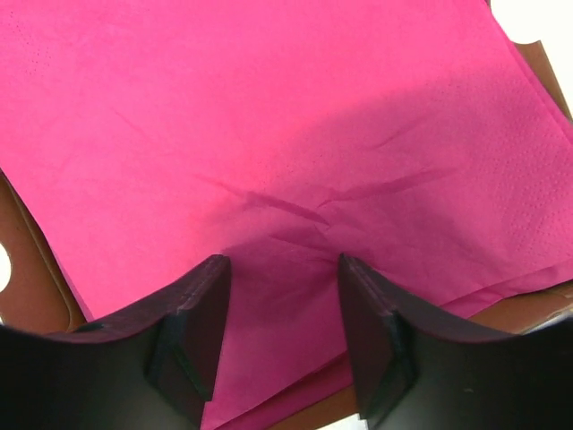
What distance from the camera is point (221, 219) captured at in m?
0.143

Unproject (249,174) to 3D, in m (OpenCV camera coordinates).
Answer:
(-0.014, -0.016, 0.142)

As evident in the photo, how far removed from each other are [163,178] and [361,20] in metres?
0.103

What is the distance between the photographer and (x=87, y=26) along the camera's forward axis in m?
0.146

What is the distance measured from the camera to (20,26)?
0.145 meters

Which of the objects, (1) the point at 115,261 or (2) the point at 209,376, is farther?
(1) the point at 115,261

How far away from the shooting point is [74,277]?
0.481 ft

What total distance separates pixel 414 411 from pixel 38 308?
0.142m

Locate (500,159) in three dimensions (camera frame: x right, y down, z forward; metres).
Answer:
(0.082, -0.020, 0.132)

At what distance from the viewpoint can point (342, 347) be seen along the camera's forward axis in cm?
14.2

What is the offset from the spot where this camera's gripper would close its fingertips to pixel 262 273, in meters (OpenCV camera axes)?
(-0.006, 0.005, -0.008)

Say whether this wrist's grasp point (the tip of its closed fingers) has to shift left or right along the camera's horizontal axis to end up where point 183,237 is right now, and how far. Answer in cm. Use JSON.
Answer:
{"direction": "left", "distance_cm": 3.8}

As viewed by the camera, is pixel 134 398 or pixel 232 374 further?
pixel 232 374

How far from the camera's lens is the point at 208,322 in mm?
107

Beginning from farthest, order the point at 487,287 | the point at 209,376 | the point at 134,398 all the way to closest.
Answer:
the point at 487,287, the point at 209,376, the point at 134,398

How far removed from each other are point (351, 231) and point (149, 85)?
102 millimetres

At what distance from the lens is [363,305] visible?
3.99 inches

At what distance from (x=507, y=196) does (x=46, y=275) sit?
7.34 inches

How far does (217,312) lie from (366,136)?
8.7 cm

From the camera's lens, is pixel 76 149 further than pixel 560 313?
Yes

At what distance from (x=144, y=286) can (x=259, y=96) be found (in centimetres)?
9.1

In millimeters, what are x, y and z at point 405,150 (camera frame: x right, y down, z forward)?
(48, -25, 139)

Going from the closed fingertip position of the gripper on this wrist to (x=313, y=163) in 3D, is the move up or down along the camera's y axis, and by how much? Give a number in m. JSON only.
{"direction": "up", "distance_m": 0.039}

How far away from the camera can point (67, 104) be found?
0.478ft

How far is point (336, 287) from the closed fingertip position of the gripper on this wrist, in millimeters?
27

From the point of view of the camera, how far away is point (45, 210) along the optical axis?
14.5 cm

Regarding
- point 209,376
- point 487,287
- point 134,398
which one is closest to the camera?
point 134,398
